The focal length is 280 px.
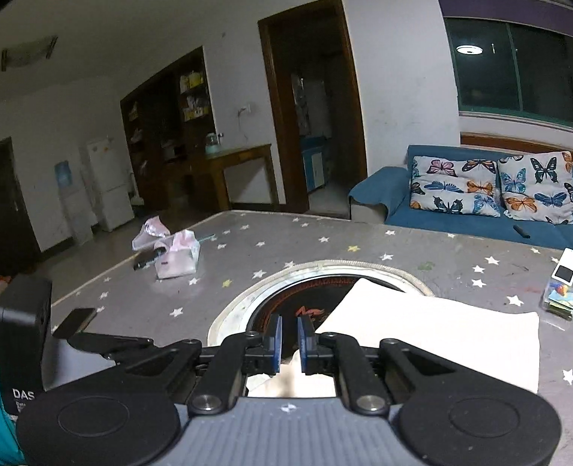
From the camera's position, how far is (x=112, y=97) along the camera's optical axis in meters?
3.626

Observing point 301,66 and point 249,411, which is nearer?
point 249,411

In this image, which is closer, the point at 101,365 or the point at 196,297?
the point at 101,365

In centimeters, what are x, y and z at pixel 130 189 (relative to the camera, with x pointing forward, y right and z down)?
(411.4, -261.1, -76.2)

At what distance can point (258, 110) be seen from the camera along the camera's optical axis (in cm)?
262.3

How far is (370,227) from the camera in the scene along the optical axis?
620 mm

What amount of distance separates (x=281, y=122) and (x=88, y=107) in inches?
132.66

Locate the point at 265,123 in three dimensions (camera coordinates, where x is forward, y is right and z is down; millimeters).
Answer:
(2641, -213, -1100)

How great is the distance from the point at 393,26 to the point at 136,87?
3644 mm

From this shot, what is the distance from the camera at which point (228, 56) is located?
2511mm

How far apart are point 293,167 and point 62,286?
2.723 m

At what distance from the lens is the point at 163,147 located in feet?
12.426

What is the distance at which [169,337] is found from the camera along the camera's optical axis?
0.357 meters

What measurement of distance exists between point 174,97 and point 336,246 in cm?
374.1

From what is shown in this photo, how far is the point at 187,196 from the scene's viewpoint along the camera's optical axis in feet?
11.657

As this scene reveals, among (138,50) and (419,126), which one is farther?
(138,50)

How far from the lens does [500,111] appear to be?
6.215 feet
